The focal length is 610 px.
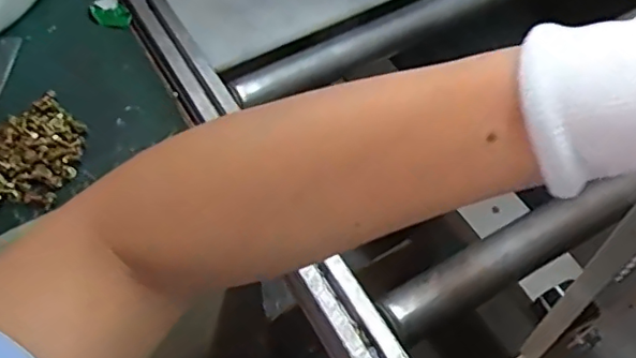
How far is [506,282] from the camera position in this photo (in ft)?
1.876

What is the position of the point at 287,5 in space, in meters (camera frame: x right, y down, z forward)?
(-0.037, -0.210, 0.729)

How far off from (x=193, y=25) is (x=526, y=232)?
1.463 ft

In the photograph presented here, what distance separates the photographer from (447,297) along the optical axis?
54.7 centimetres

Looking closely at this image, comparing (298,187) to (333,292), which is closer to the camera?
(298,187)

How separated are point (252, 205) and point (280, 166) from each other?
0.019m

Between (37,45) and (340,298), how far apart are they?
0.453 metres

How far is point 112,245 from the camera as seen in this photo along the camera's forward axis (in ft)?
0.787

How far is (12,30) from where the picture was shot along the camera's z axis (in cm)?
68.7

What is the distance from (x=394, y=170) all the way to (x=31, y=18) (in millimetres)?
653

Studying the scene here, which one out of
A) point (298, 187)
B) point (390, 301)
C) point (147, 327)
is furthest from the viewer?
point (390, 301)

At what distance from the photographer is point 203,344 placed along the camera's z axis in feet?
2.683

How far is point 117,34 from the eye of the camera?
68.1 centimetres

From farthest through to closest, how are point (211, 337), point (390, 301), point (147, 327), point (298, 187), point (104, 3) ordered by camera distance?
point (211, 337)
point (104, 3)
point (390, 301)
point (147, 327)
point (298, 187)

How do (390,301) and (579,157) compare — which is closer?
(579,157)

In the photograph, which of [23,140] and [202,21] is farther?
[202,21]

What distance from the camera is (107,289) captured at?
9.27 inches

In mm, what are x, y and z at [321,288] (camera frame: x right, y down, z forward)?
(2, 94, 524)

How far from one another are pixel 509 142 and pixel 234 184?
0.103m

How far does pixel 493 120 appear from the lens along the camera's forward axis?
186mm

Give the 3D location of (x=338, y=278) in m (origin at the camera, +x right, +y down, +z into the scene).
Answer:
(0.017, 0.084, 0.523)

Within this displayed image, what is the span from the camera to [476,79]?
19.3cm

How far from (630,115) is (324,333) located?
0.404m
